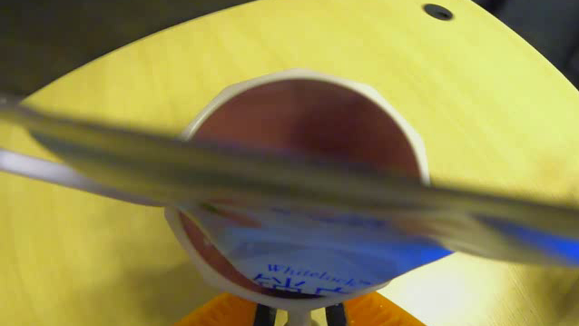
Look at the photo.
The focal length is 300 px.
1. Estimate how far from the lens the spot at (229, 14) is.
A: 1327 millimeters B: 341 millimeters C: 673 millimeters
B
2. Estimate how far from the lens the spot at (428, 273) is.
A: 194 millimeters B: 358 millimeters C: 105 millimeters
A
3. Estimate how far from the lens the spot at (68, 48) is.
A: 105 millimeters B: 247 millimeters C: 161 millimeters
B
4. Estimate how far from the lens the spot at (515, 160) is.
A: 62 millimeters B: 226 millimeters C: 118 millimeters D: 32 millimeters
B
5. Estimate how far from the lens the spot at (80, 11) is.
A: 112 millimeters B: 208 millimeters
B
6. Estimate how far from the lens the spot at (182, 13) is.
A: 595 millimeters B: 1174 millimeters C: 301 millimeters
C
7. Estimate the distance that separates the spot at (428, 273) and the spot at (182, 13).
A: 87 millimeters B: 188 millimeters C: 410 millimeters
C
